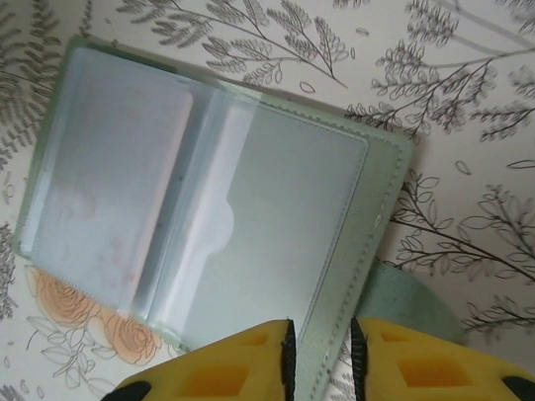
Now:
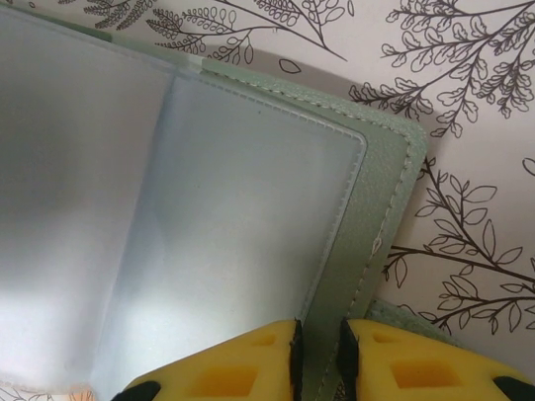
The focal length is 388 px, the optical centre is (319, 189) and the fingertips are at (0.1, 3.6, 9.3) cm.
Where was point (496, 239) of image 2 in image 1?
[437, 212]
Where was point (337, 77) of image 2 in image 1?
[340, 98]
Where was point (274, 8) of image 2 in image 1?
[299, 46]
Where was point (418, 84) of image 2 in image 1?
[394, 108]
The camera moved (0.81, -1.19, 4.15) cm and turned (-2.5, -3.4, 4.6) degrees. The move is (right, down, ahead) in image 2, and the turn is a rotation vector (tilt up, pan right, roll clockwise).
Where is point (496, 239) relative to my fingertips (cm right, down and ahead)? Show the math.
Match in image 1: (437, 212)
Lens distortion: small
With the camera's turn undone = (437, 212) rotated by (2.5, 3.4, -4.6) degrees = (463, 185)
Shift in y = 185 - 239 = -54 px
Pixels from centre = 185 - 189 = -4 px
Depth = (focal length × move down - pixels from centre × move ahead) / shift = (388 × (-1.19) - (-4) × 4.15) / (-54) = (-461.72 - (-16.6)) / (-54) = -445.12 / (-54) = 8.2 cm
Right of the camera = (x - centre x) × depth / focal length = (496 - 319) × 8.2 / 388 = 3.7 cm
Down from the camera = (y - centre y) × depth / focal length = (239 - 189) × 8.2 / 388 = 1.1 cm
Offset = (right, down, depth) - fingertips = (3.7, 1.1, 8.2) - (0.1, 3.6, 9.3) = (3.6, -2.5, -1.1) cm
If I closed now, would that point be between the fingertips? no
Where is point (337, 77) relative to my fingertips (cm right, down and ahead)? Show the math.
Match in image 1: (340, 98)
Lens distortion: small
With the camera's turn undone = (340, 98) rotated by (2.5, 3.4, -4.6) degrees = (355, 77)
Shift in x = 355 - 337 = 18 px
Pixels from centre = 355 - 319 = 36 px
Depth = (focal length × move right - pixels from centre × move ahead) / shift = (388 × 0.81 - 36 × 4.15) / 18 = (314.28 - 149.4) / 18 = 164.88 / 18 = 9.2 cm
Right of the camera = (x - centre x) × depth / focal length = (337 - 319) × 9.2 / 388 = 0.4 cm
Down from the camera = (y - centre y) × depth / focal length = (77 - 189) × 9.2 / 388 = -2.7 cm
Offset = (right, down, depth) - fingertips = (0.4, -2.7, 9.2) - (0.1, 3.6, 9.3) = (0.3, -6.3, -0.1) cm
If I closed now, would that point be between the fingertips? no
